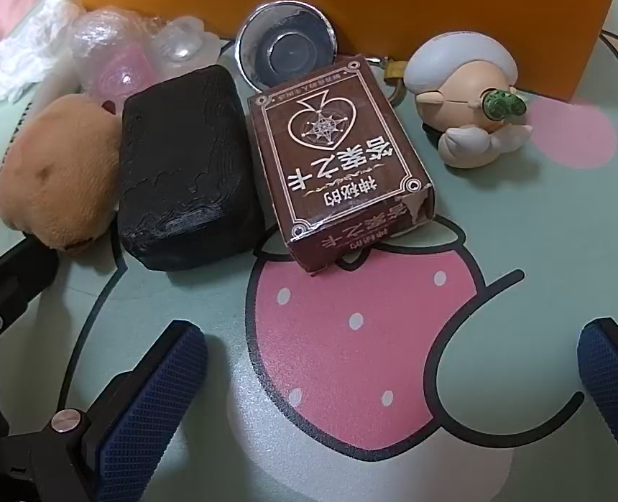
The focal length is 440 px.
How far does pixel column 125, row 259 lie from the point of view of this shot?
Options: 534 mm | 141 mm | 1037 mm | 275 mm

141 mm

Distance, pixel column 164, row 159 to pixel column 337, row 335?
Options: 46 mm | 68 mm

68 mm

Distance of pixel column 362, row 11 from the lens?
Options: 139 mm | 99 mm

139 mm

what depth is pixel column 42, row 192 at
Options: 74 mm | 213 mm | 361 mm | 125 mm

125 mm

what is distance of pixel column 161, row 345 to the camera
Options: 183 mm | 106 mm | 318 mm | 552 mm

106 mm

From where this photo was taken, how far away is pixel column 164, row 159?
Options: 119 mm | 63 mm

119 mm

I want to know how far pixel column 337, row 335 is from the camera.
Options: 241 mm | 120 mm

120 mm

How far does pixel column 339, row 121 lie from the point of view of this shot?
Options: 122 mm | 64 mm

122 mm

